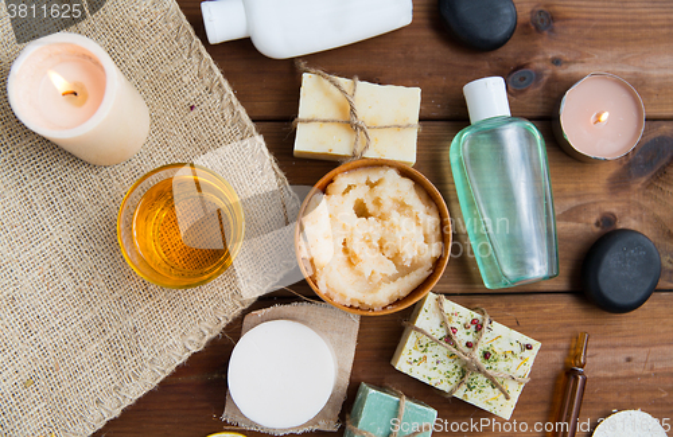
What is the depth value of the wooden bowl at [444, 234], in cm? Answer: 35.4 cm
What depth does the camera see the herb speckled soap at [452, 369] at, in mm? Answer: 387 mm
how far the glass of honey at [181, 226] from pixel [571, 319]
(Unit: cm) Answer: 30.0 cm
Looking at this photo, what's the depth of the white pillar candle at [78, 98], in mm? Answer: 322 mm
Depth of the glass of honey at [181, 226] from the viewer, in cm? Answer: 36.6 cm
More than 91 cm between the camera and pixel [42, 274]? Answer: no
